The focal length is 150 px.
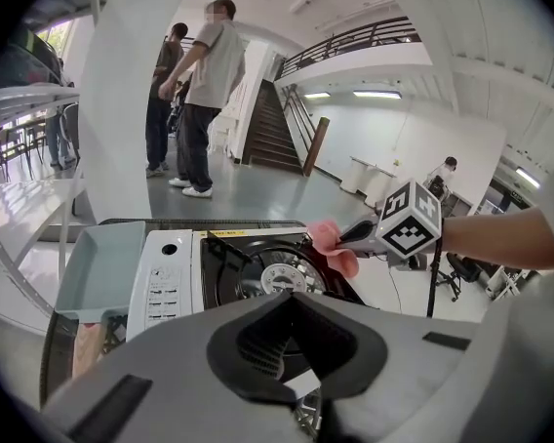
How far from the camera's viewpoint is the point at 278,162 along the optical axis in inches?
111.35

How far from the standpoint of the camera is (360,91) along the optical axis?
225.6 cm

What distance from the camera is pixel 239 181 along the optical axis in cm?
193.6

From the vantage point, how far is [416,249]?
5.71 inches

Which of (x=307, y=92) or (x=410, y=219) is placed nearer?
(x=410, y=219)

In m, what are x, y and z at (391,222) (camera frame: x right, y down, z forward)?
(0.140, 0.002, 0.150)

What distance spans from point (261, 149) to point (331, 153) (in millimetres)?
1923

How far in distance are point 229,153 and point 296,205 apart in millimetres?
1800

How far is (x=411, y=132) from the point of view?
189.6cm

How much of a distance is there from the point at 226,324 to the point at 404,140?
3.584 meters

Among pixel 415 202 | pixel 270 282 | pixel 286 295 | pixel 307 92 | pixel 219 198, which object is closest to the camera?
pixel 286 295

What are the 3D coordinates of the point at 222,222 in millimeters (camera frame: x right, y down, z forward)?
(-158, 4, 418)

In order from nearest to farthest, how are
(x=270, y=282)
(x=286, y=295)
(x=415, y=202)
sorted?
1. (x=286, y=295)
2. (x=415, y=202)
3. (x=270, y=282)

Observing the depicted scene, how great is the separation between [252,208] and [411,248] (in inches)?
56.78

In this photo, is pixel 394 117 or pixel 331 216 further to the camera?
pixel 394 117

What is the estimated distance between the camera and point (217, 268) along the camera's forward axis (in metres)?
0.194

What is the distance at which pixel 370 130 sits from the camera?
2581 mm

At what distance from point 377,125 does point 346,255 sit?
368.0 centimetres

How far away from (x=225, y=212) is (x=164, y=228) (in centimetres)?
104.3

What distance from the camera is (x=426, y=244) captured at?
0.439 ft

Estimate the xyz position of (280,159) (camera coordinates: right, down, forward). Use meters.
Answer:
(0.059, -1.297, 2.928)

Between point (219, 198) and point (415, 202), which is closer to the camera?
point (415, 202)

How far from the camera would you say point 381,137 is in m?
2.400
